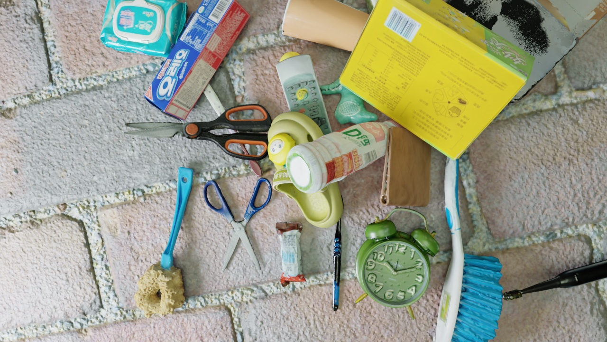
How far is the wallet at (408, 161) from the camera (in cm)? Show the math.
Edges: (404, 128), (395, 206)
Actual size across the line of sight: about 11.7 cm
Apparent size = sqrt((404 - 395)^2 + (206 - 128)^2) = 79 px
Focal length: about 440 px
Distance = focal length * actual size / apparent size = 440 * 11.7 / 79 = 65.2 cm
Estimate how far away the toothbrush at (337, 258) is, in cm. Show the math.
Edges: (338, 221), (337, 310)
Actual size across the line of sight: about 14.3 cm
Apparent size = sqrt((338 - 337)^2 + (310 - 221)^2) = 89 px
Distance = focal length * actual size / apparent size = 440 * 14.3 / 89 = 70.7 cm
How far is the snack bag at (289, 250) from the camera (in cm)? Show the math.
Edges: (284, 222), (287, 284)
Actual size across the line of sight: about 10.0 cm
Apparent size = sqrt((287 - 284)^2 + (284 - 222)^2) = 62 px
Distance = focal length * actual size / apparent size = 440 * 10.0 / 62 = 71.0 cm
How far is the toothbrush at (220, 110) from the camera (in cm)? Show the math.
Edges: (205, 87), (261, 176)
Actual size across the line of sight: about 17.3 cm
Apparent size = sqrt((261 - 205)^2 + (176 - 87)^2) = 105 px
Distance = focal length * actual size / apparent size = 440 * 17.3 / 105 = 72.5 cm
